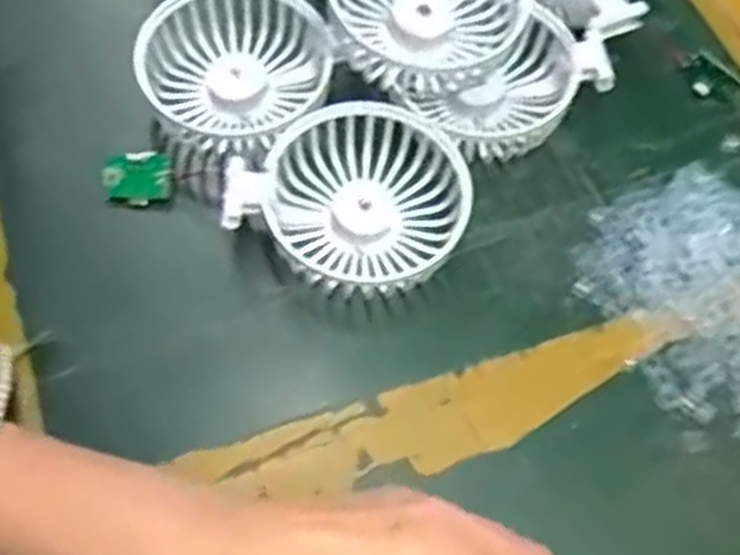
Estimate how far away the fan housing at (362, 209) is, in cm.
40.2
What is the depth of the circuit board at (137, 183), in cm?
41.3
